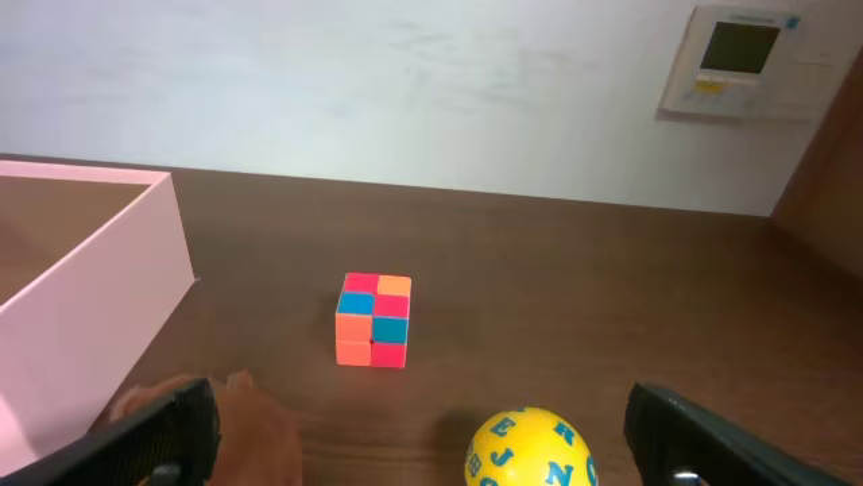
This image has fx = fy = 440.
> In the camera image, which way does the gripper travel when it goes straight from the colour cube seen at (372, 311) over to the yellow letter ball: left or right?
right
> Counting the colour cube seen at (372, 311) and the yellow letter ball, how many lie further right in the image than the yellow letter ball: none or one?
none
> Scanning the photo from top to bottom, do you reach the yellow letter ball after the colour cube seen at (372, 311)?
yes
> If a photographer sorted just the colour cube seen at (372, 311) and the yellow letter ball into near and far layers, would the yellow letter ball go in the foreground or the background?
the foreground
